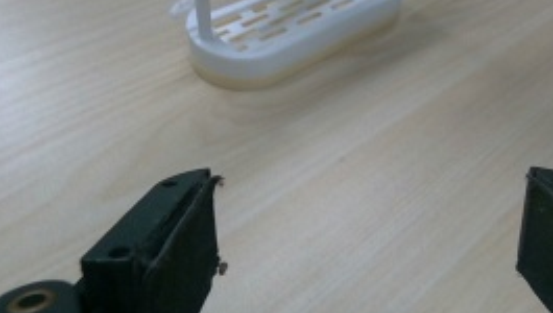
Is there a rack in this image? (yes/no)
Yes

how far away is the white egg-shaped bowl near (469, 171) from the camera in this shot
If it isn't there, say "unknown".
unknown

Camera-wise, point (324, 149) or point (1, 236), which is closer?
Point (1, 236)

